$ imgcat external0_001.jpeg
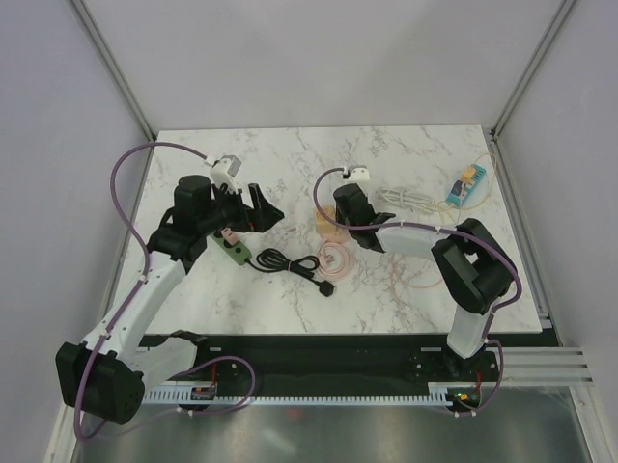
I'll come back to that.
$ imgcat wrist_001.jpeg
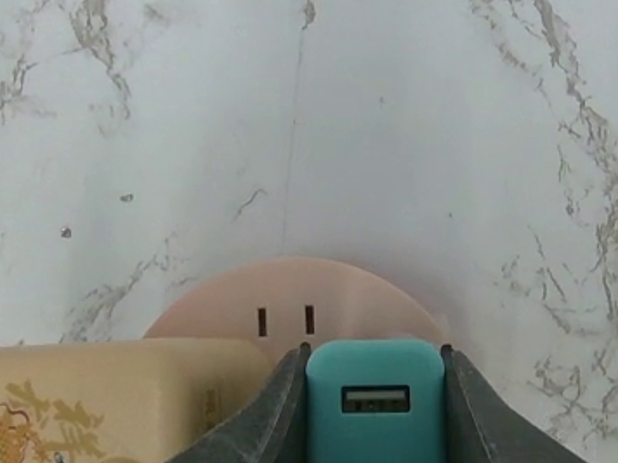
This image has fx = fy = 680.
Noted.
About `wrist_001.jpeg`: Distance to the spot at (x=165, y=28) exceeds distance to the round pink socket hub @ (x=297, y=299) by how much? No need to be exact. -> About 56 millimeters
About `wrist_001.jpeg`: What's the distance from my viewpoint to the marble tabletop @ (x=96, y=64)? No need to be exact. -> About 237 millimeters
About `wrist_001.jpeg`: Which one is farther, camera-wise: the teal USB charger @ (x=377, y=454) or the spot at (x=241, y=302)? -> The spot at (x=241, y=302)
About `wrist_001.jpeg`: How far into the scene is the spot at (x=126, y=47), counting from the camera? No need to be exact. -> About 236 millimeters
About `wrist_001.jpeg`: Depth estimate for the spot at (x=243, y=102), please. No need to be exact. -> About 224 millimeters
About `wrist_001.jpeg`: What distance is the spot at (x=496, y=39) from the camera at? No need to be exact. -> About 212 millimeters
